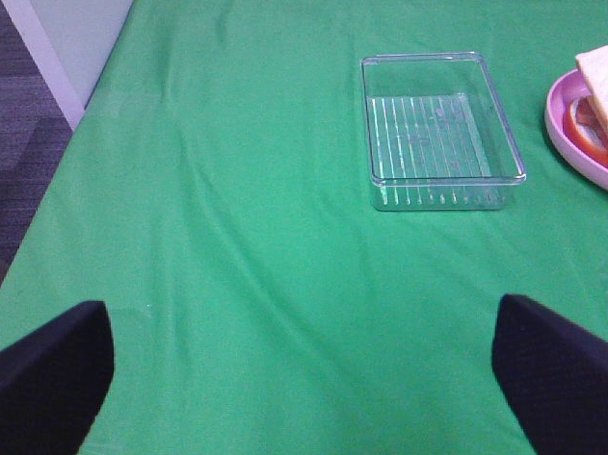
How far back from the lens is the point at <508, 306>? (in millimetres) Roughly is fine. Answer: Estimated at 115 millimeters.
dist the point at <541, 430> to the point at <452, 314>? (in millimetres) Roughly is fine. Answer: It's about 292 millimeters.
Of the point at <208, 119> and the point at <575, 147>, which lies nearer to the camera? Answer: Going with the point at <575, 147>.
Need depth of the point at <541, 430> from the camera. (in millimetres) Roughly is fine. Answer: The point at <541, 430> sits about 104 millimeters away.
